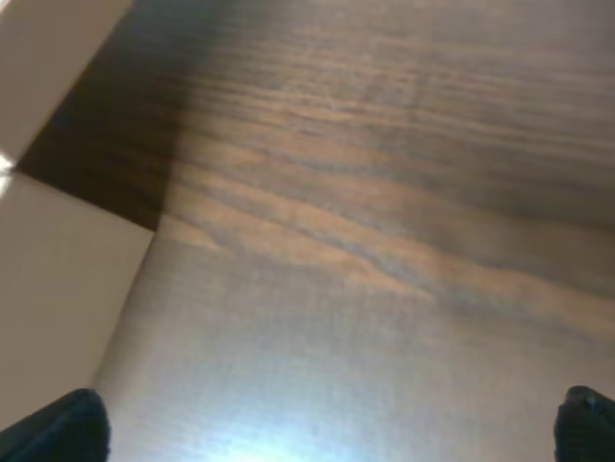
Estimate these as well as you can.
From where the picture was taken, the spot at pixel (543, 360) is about 21 centimeters away.
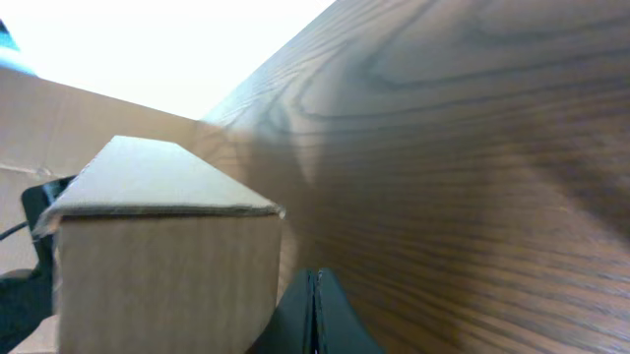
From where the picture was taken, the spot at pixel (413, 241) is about 18 centimeters away.
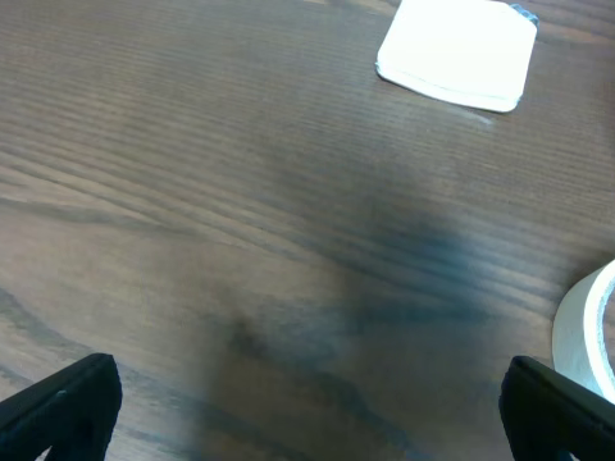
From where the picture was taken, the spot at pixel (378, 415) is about 16 centimeters away.
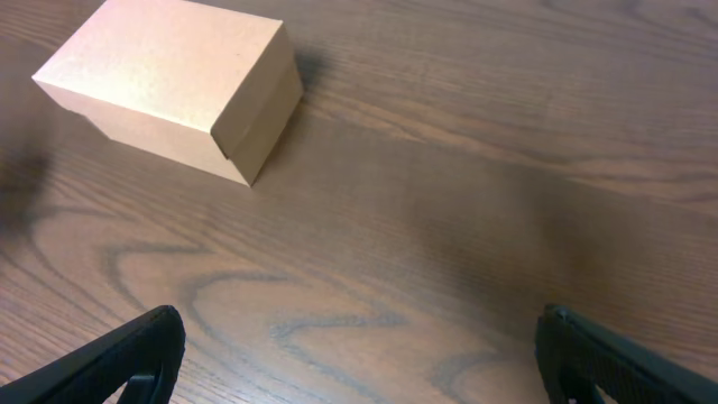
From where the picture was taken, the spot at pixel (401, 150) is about 38 centimeters away.
